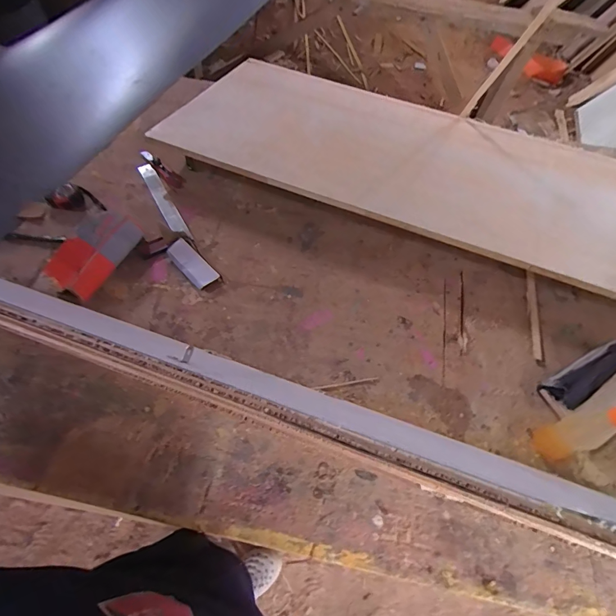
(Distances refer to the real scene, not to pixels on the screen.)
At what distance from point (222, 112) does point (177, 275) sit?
651 millimetres

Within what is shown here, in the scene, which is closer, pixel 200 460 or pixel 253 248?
pixel 200 460

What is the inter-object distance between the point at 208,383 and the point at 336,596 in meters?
1.396

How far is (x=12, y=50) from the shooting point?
1.383 m

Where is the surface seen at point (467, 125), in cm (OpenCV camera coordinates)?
(49.0, -56.1, 116.0)

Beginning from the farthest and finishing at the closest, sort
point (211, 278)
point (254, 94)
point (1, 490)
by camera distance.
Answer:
point (254, 94) → point (211, 278) → point (1, 490)

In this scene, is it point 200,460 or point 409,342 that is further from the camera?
point 409,342

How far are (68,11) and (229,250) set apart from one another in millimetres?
1691

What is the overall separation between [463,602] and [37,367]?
1489 mm

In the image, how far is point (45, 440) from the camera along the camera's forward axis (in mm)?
703

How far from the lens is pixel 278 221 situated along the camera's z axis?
3.227 feet

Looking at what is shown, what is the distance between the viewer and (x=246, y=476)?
67.0 centimetres

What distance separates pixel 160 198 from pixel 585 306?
109.0cm

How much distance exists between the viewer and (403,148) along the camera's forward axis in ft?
3.351

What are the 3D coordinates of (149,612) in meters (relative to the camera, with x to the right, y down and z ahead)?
(-0.125, 0.239, 0.296)

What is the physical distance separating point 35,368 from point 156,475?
0.387 m

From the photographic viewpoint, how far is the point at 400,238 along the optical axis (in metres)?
0.943

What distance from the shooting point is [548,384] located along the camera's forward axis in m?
0.740

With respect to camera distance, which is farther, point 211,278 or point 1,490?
point 211,278

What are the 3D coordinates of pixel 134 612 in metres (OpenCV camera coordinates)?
(-0.131, 0.230, 0.284)

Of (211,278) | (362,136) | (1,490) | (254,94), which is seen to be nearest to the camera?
(1,490)

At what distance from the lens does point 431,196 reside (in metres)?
0.941

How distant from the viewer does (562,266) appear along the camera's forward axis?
2.815 feet
